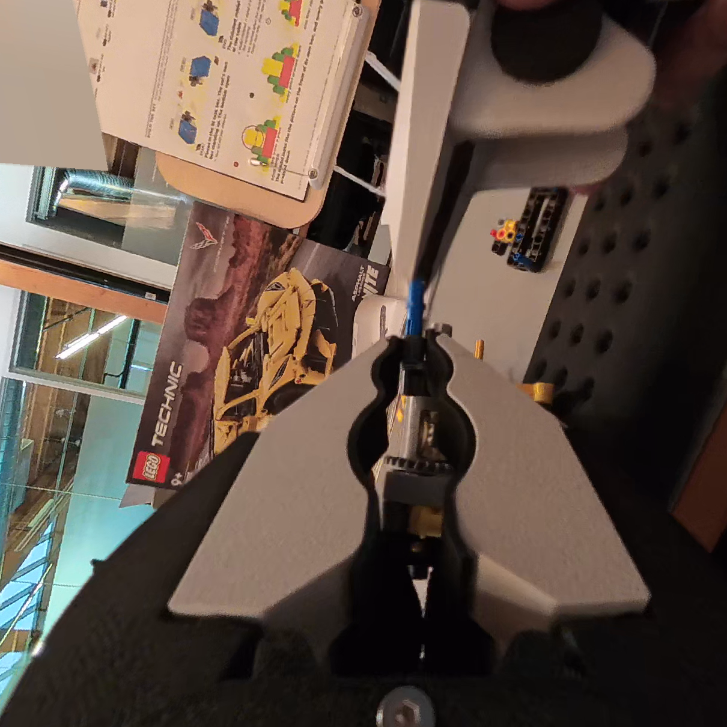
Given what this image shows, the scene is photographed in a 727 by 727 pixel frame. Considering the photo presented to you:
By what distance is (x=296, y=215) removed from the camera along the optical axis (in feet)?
2.196

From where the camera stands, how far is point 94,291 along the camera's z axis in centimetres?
281.0

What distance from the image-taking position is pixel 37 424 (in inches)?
165.96

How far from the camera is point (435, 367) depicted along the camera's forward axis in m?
0.124

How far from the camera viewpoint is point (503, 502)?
0.250ft

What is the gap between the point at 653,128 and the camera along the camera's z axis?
0.200 m

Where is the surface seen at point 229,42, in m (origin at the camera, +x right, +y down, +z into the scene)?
(-0.162, -0.403, 0.653)

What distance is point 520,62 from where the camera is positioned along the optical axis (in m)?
0.117

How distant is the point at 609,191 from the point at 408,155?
14.6 centimetres

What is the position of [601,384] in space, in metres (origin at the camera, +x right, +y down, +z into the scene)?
(0.097, 0.009, 0.184)

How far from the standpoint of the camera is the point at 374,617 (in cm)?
11.6

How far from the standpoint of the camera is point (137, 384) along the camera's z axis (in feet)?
14.565

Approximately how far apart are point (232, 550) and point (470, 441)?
0.047 meters

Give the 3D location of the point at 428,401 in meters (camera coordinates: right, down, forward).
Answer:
(0.020, 0.011, 0.137)
